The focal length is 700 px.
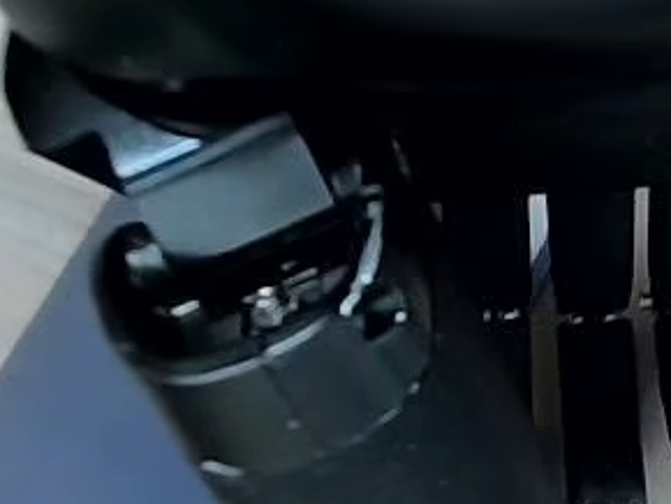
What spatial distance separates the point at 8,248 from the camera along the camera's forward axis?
32.0 cm

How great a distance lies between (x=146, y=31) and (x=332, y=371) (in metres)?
0.027

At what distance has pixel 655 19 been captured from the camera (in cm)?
4.5

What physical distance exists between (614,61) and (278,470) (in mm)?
42

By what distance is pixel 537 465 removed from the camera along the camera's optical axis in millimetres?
70

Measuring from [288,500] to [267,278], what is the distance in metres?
0.020

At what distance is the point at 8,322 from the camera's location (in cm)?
32.3

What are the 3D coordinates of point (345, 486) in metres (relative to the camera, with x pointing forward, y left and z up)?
(0.061, -0.001, -0.021)

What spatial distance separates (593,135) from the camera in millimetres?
64

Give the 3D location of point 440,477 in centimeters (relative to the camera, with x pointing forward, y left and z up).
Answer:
(6.2, -0.9, -2.1)

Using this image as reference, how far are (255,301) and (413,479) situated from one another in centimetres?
2.1

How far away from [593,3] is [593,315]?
93mm

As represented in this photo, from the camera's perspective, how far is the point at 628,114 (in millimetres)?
58

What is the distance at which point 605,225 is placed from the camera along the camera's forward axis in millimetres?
125

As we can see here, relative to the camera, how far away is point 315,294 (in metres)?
0.058

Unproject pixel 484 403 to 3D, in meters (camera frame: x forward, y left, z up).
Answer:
(0.064, -0.014, -0.014)

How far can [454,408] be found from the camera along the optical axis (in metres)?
0.061
